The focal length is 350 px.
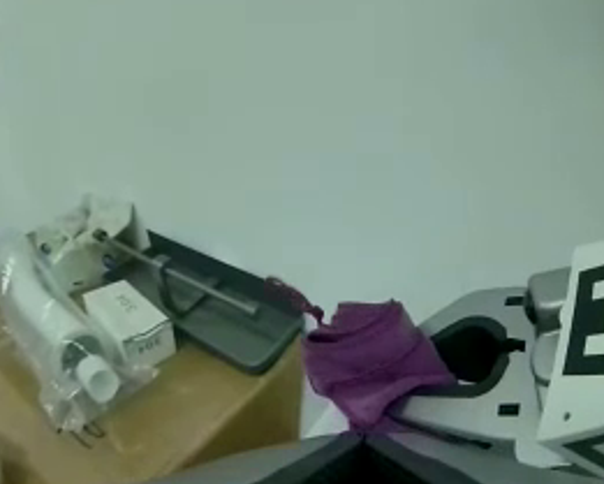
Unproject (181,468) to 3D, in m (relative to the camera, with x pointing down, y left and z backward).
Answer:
(0.191, 0.108, -0.263)

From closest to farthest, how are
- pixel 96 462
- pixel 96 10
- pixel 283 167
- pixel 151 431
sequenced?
1. pixel 96 462
2. pixel 151 431
3. pixel 283 167
4. pixel 96 10

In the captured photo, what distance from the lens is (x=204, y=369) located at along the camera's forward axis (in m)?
0.377

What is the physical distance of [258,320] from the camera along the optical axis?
429 millimetres

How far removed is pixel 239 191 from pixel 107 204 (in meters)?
0.286

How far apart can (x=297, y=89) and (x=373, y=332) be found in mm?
266

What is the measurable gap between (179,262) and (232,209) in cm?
13.9

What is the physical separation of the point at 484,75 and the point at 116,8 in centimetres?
54.4

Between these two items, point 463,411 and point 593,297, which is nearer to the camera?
point 593,297

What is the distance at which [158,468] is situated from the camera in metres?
0.256

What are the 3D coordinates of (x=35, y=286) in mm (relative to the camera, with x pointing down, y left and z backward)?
(52, 344, -405)

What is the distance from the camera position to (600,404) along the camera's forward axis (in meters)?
0.081

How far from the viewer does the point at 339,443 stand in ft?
0.314

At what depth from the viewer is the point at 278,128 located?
371 mm

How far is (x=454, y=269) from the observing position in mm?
305

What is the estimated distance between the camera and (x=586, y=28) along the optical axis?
0.191m

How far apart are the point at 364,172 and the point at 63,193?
703 millimetres

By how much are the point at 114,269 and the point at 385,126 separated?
17.58 inches

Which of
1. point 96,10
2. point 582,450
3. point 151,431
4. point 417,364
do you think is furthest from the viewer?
point 96,10

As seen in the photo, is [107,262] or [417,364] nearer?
[417,364]

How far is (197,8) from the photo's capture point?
38.9cm

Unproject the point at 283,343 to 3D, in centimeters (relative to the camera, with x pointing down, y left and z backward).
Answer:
(11.8, 2.3, -39.9)

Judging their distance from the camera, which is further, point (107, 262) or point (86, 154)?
point (86, 154)
